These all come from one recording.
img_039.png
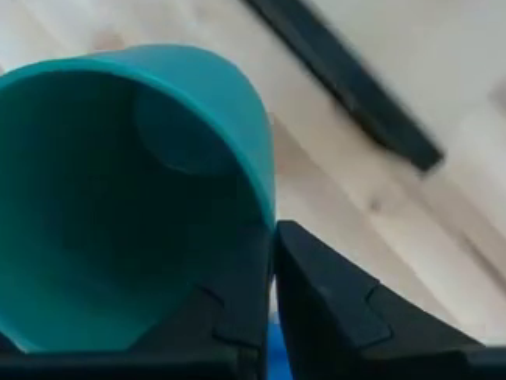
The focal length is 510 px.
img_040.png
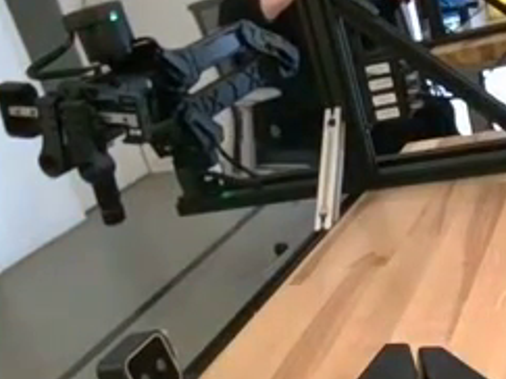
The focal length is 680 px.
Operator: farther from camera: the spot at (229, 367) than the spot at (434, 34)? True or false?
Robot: False
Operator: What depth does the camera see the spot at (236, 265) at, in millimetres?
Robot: 3081
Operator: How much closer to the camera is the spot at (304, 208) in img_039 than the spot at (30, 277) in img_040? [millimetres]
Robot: 3617
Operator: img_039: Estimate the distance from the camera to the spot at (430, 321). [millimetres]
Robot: 68
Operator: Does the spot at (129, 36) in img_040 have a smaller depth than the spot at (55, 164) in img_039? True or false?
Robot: False
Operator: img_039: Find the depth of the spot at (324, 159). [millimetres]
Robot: 353
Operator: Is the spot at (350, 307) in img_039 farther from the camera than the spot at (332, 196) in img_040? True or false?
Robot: False
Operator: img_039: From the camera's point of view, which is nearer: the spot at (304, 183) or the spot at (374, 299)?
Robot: spot at (374, 299)
